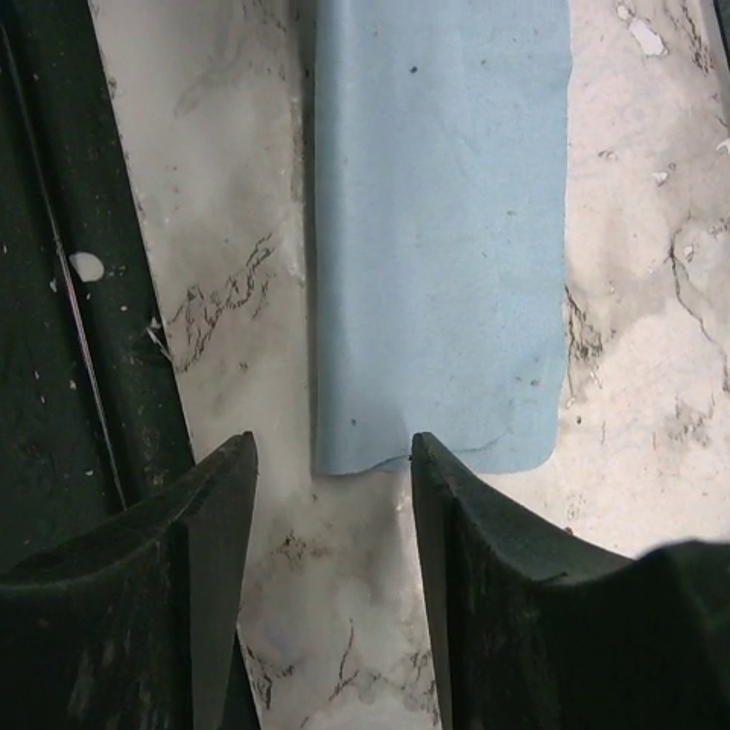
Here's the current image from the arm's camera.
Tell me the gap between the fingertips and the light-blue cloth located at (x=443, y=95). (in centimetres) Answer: Roughly 10.1 cm.
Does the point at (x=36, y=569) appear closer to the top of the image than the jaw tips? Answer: No.
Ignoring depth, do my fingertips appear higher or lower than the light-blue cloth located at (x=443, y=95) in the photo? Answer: Lower.
